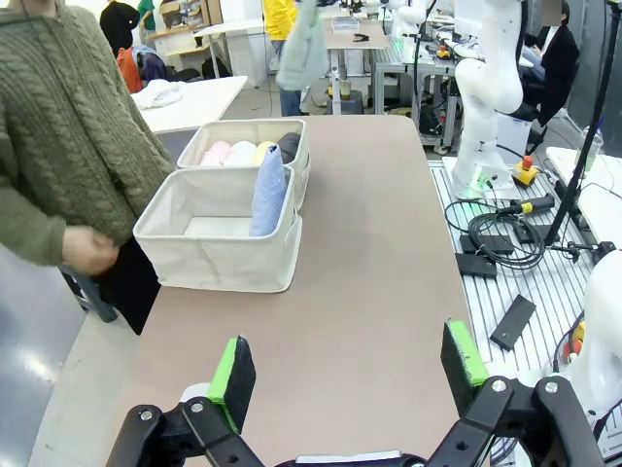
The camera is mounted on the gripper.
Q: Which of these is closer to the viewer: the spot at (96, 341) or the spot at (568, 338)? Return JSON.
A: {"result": "spot at (568, 338)"}
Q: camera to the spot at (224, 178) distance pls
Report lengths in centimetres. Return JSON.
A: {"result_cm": 74.3}
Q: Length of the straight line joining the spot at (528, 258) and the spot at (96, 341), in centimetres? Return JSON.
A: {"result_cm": 192.3}
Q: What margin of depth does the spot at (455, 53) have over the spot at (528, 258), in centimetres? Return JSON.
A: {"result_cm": 135.3}
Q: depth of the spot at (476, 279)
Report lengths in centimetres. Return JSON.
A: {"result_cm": 80.6}
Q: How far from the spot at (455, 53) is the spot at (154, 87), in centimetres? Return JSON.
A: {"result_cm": 202.0}
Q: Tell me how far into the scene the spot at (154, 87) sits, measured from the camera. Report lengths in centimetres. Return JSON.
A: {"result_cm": 157.4}
